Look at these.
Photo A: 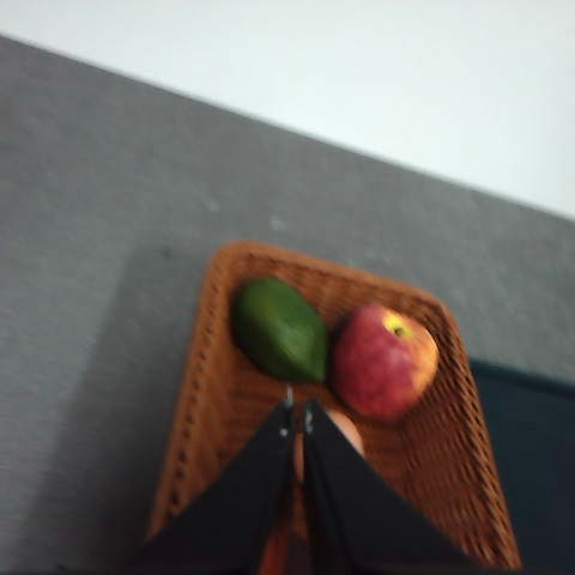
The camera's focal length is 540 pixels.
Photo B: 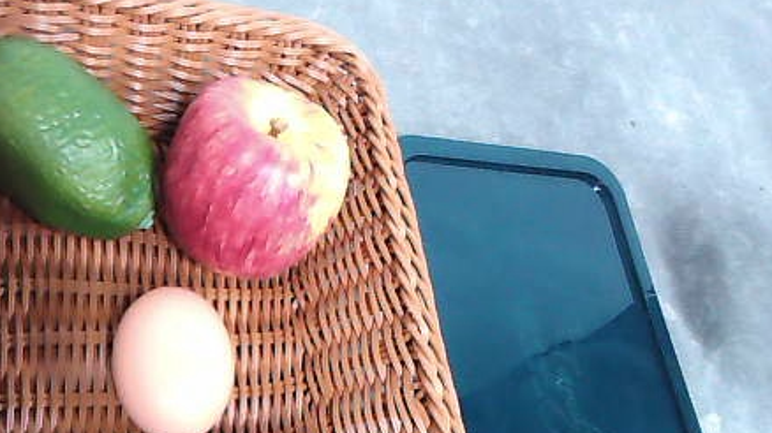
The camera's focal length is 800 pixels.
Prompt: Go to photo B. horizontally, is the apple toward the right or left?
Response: Left.

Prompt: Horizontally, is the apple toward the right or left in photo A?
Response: Right.

